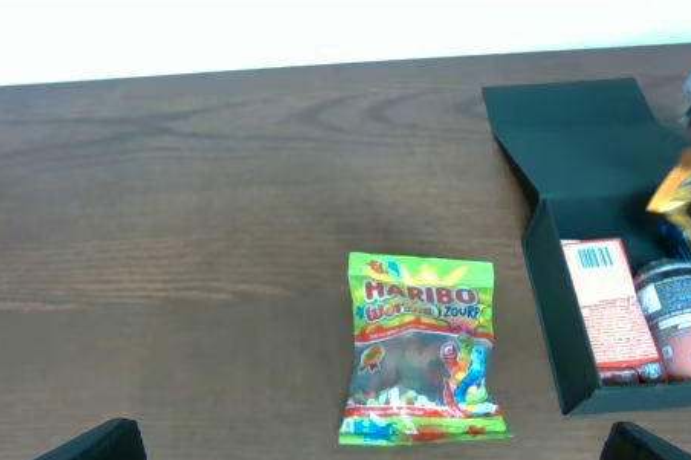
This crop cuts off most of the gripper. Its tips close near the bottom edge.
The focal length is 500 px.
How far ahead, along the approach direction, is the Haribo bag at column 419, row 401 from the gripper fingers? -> 253 millimeters
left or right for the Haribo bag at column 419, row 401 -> Right
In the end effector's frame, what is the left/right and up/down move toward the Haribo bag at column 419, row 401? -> Right by 43 millimeters, down by 206 millimeters
